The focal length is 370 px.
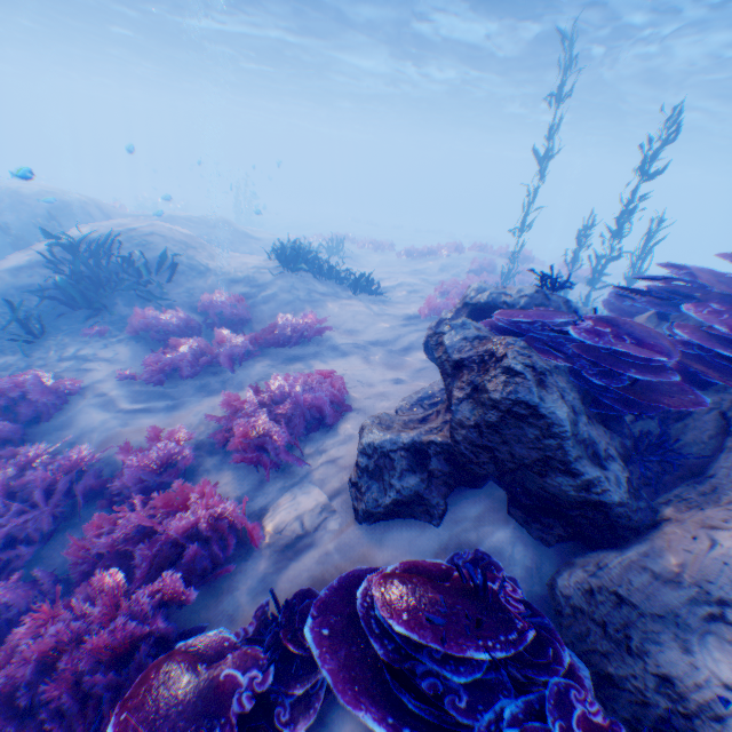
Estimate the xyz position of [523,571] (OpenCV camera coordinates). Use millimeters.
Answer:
(1480, 1932, 3443)

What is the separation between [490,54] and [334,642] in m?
28.7

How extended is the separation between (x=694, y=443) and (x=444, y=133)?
2382 inches

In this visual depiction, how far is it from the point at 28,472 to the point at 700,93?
36.3 meters

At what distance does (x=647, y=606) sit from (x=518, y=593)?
36.9 inches

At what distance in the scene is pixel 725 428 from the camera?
11.7 ft

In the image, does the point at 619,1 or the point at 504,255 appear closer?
the point at 619,1

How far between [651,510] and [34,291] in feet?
38.1

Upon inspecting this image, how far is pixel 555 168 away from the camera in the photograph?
262ft

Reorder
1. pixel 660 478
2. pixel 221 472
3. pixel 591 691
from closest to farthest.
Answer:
pixel 591 691, pixel 660 478, pixel 221 472

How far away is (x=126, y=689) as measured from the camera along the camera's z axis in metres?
2.91

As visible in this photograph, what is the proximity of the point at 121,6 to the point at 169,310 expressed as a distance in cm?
2667

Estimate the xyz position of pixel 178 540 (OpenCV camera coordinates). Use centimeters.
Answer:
(-206, 192, 404)

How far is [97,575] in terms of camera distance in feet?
12.6

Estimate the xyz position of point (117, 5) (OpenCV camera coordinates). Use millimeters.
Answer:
(-14974, -21721, 22031)

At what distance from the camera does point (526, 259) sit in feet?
63.4

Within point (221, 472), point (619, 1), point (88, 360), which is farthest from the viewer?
point (619, 1)

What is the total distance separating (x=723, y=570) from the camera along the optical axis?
8.34 feet

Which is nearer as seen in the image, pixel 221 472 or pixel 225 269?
pixel 221 472

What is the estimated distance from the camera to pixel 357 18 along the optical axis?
1925 centimetres

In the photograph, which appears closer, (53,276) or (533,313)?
(533,313)

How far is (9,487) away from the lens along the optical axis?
194 inches

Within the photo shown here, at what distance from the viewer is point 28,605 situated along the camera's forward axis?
407cm
